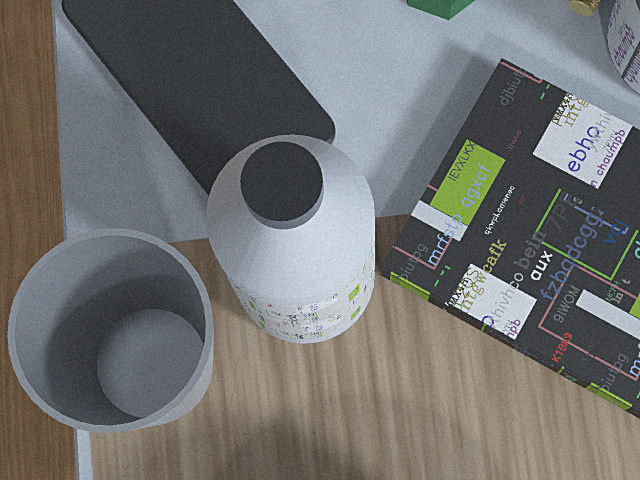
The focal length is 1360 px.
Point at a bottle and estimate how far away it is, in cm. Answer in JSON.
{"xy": [295, 236], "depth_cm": 51.0}
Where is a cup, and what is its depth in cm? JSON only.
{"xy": [112, 332], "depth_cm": 65.2}
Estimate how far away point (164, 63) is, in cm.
67.8
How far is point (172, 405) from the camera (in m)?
0.539
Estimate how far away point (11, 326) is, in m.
0.549
